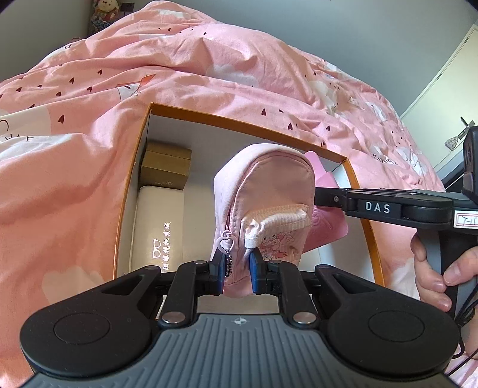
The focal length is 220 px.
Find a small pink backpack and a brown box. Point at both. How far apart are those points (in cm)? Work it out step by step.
Small pink backpack: pixel (262, 206), depth ≈ 14.2 cm
Brown box: pixel (165, 165), depth ≈ 25.8 cm
Offset in the image plane ≈ 11.4 cm
Depth offset = 25.8 − 14.2 = 11.6 cm
Distance = √(offset in the image plane² + depth offset²) = √(11.4² + 11.6²) = 16.3 cm
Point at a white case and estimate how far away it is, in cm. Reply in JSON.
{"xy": [159, 227], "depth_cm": 24.9}
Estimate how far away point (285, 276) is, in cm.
8.8
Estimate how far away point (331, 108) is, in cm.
62.9
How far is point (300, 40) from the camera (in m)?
1.53
